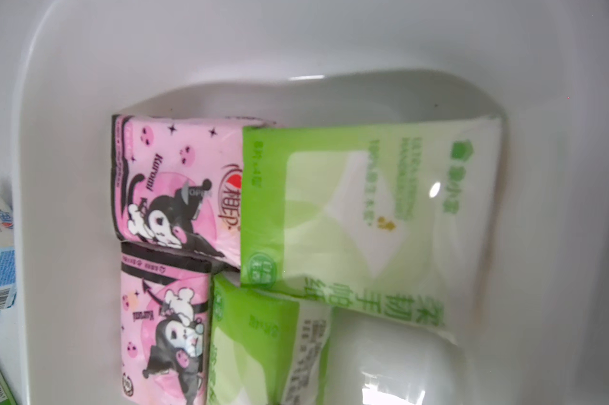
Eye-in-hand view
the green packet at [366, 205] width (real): 6.8 centimetres.
